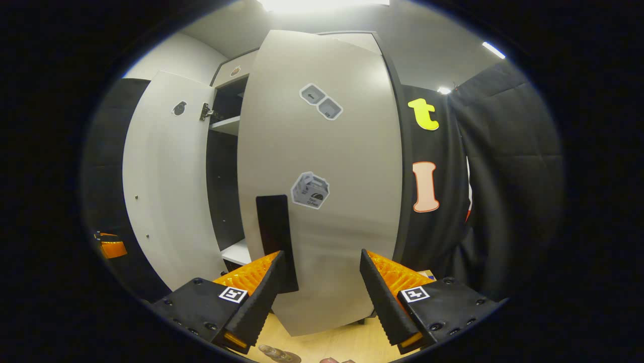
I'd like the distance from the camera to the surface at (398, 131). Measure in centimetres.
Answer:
~24.5 cm.
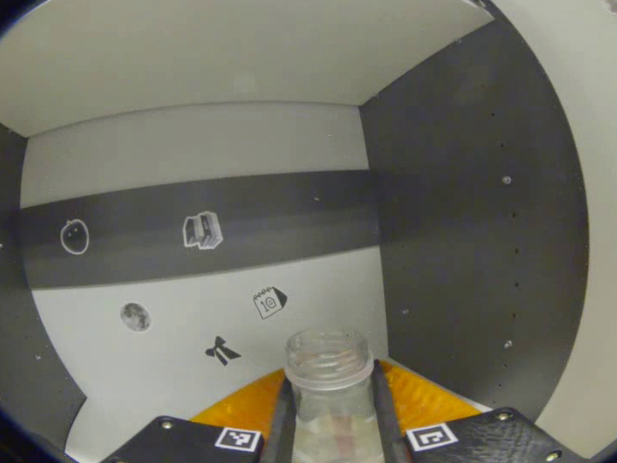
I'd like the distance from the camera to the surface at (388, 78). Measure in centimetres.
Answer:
~27.8 cm.
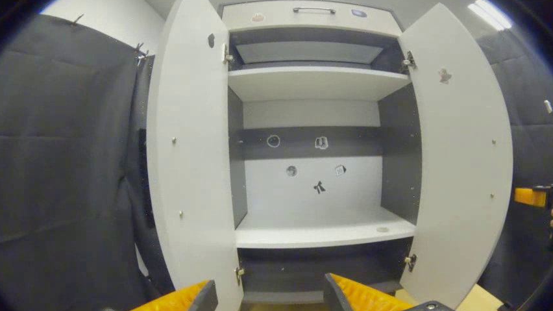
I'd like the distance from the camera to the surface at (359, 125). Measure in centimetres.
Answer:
~71.3 cm.
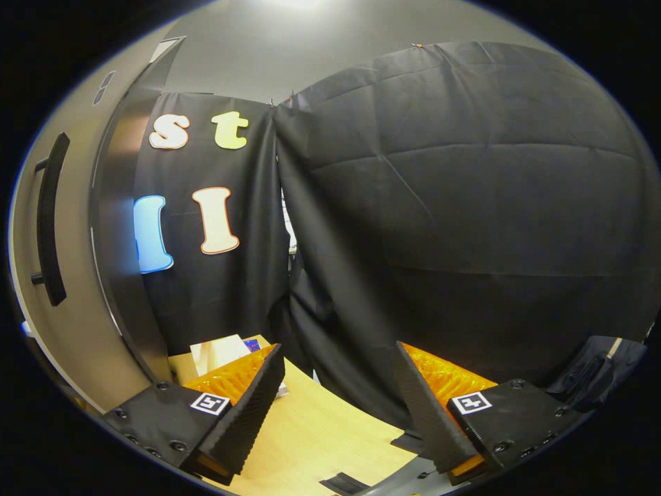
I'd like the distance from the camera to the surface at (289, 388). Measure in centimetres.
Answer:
~53.1 cm.
